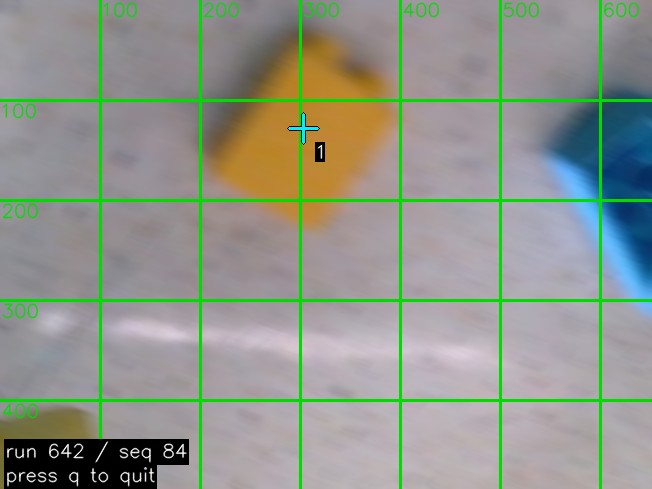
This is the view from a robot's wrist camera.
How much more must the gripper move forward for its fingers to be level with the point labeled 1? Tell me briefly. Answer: 10.5 cm in the pointing direction.
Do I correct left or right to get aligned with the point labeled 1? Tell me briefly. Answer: Confirmed: left.
